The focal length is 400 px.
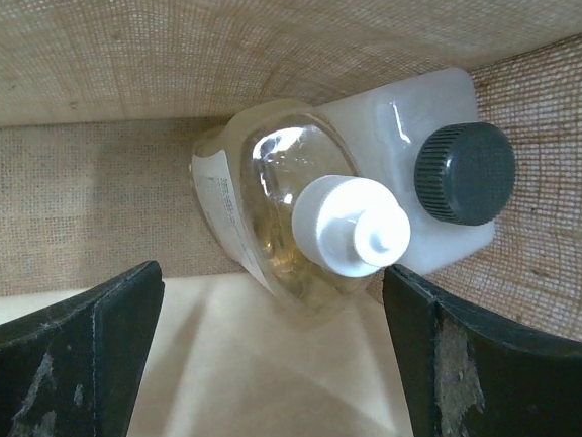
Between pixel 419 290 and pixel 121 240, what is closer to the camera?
pixel 419 290

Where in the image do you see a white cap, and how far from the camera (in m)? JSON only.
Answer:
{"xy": [346, 226], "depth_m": 0.113}

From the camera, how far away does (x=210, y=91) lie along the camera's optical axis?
8.45 inches

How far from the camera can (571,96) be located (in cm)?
12.4

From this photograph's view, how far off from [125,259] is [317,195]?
0.617 ft

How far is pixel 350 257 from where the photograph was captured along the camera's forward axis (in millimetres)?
114

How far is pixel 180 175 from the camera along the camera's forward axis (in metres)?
0.269

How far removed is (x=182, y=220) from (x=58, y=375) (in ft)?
0.627

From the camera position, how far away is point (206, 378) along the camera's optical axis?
0.608 feet

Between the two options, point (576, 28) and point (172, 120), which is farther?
point (172, 120)

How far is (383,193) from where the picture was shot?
12.0 centimetres

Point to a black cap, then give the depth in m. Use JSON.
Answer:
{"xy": [462, 172], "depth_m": 0.133}

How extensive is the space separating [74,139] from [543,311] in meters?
0.260

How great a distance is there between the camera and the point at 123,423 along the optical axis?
0.380ft

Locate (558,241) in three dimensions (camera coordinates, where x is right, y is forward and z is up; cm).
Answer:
(9.1, 13.5, -0.8)

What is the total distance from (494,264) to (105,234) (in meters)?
0.225

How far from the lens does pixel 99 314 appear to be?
106 millimetres

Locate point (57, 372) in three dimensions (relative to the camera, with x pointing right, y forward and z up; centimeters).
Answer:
(-5.2, 8.6, -3.4)

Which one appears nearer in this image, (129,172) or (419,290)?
(419,290)
